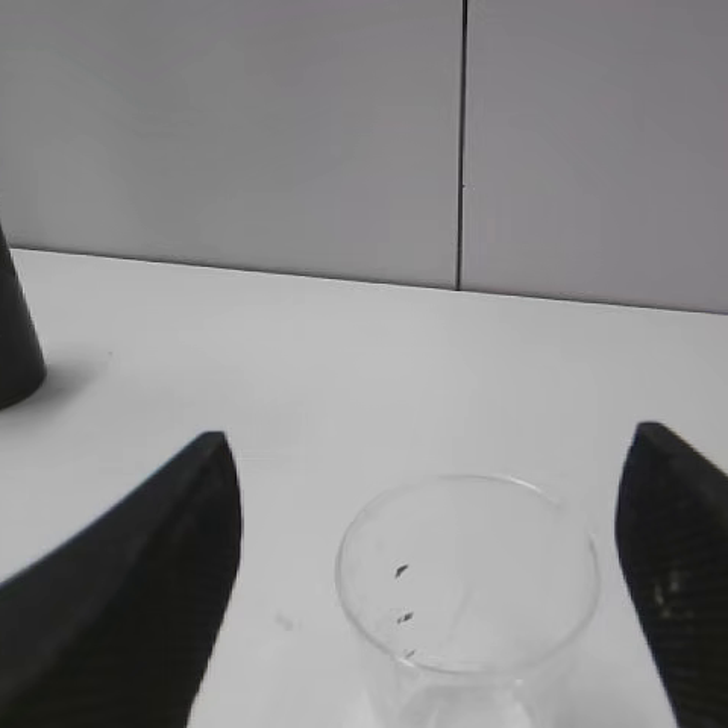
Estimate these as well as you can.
[request] Q: Based on the wrist camera image, which vertical direction must the end effector shift to point directly at the cup at (467, 583)?
[reply] down
[request] Should you shift left or right to be lined up with the cup at (467, 583)?
[reply] right
[request] What's the forward offset of the cup at (467, 583) from the fingertips along the tool axis?
[reply] about 136 mm
